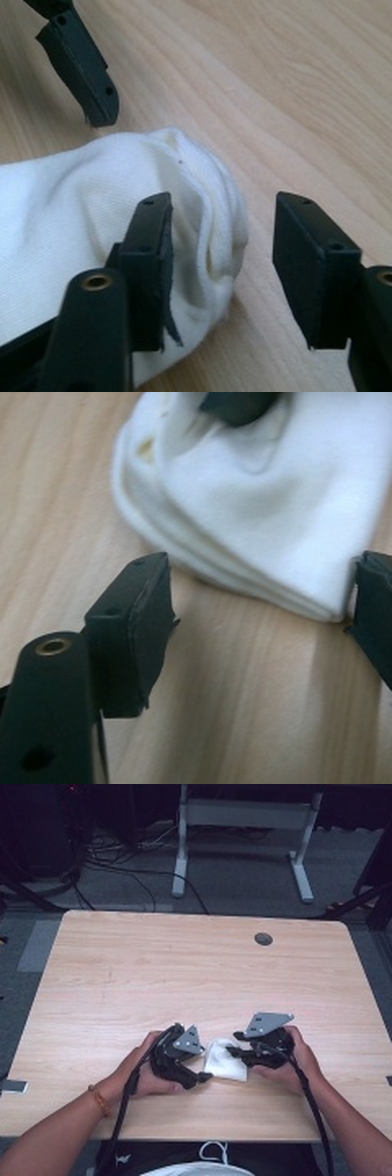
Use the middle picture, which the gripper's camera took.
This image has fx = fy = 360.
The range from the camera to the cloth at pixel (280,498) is 9 centimeters.
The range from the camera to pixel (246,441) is 9 centimeters.
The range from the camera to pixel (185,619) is 11 centimeters.
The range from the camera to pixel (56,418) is 15 centimeters.
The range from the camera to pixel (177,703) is 10 centimeters.
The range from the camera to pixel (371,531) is 9 centimeters.
